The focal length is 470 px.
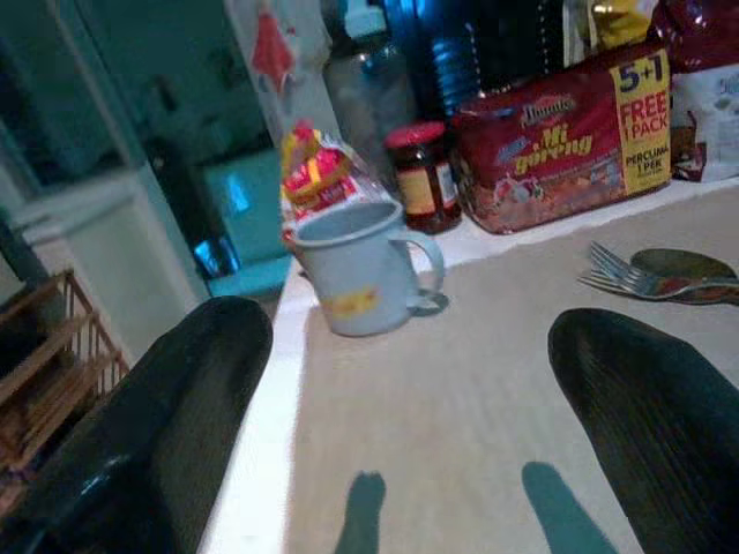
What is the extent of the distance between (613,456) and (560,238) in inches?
13.75

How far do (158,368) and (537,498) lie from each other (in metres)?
0.175

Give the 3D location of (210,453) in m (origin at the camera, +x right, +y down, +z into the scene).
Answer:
(-0.026, 0.028, 0.075)

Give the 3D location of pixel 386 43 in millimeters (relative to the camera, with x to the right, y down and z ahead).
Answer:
(15, -247, 496)

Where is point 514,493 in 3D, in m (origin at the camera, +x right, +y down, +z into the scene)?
(0.060, 0.092, 0.197)

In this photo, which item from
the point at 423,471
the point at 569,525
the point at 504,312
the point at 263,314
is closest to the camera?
the point at 263,314

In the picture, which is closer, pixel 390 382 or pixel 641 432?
pixel 641 432

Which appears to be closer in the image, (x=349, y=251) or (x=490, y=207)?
(x=349, y=251)

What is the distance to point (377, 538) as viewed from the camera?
0.646ft

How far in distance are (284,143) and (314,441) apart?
340mm

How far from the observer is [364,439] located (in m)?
0.252

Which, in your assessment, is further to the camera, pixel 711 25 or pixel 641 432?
pixel 711 25

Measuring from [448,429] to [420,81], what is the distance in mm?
432

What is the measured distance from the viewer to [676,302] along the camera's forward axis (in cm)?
28.0

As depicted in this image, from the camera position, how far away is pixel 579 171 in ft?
1.382

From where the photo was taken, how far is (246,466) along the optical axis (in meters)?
0.260

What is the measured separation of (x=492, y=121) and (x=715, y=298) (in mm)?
222

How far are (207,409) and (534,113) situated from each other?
40.1 centimetres

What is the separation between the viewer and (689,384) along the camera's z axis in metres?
0.066

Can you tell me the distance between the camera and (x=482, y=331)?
0.311 m

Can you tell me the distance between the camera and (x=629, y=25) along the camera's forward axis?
464 mm

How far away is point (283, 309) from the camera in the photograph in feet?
1.435

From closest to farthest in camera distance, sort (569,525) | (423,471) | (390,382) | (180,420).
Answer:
(180,420) < (569,525) < (423,471) < (390,382)
